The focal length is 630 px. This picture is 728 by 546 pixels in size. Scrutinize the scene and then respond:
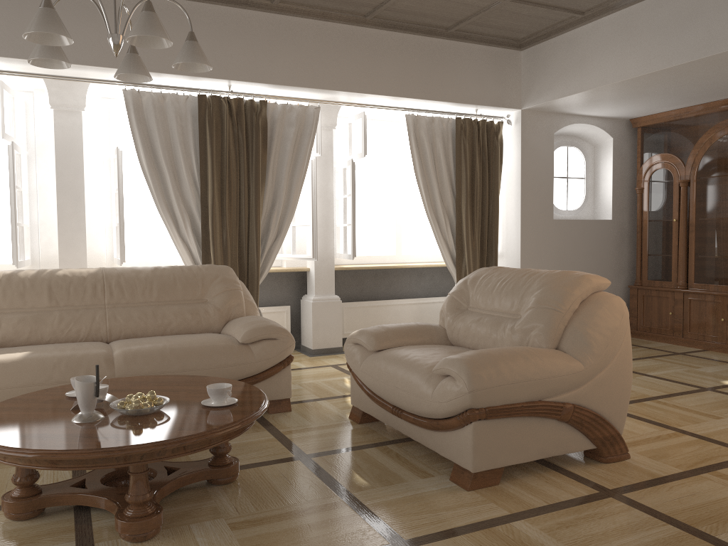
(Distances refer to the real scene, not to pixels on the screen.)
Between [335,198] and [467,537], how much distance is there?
444 cm

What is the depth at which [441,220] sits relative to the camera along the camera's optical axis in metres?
5.95

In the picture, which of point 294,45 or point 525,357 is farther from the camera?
point 294,45

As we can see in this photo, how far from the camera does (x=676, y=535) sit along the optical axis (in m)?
2.26

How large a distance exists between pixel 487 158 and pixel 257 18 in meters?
2.48

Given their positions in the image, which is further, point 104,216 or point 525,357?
point 104,216

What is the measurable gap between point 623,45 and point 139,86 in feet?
12.3

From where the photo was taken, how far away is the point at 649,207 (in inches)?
256

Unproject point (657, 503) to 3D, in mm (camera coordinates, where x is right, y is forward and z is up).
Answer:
(1182, 2535, -928)

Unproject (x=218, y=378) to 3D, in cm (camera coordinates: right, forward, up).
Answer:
(-72, 311, -52)

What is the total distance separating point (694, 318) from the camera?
6034mm

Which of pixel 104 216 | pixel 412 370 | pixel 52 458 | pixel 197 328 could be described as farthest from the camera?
pixel 104 216

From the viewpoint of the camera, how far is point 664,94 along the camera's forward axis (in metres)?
5.47

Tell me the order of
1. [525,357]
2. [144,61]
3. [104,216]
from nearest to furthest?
[525,357] → [144,61] → [104,216]

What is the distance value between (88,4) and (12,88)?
3.87 feet

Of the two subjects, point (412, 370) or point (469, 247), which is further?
point (469, 247)

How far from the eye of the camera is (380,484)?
2.76 meters

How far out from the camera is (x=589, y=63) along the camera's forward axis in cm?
529

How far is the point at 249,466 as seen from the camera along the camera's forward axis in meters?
2.99

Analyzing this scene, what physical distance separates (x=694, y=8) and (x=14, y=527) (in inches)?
197

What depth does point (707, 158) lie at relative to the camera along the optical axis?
5909 mm

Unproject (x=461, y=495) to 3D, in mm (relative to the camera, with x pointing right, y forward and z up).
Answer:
(409, 2635, -929)

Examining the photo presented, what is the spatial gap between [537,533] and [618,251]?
504 cm
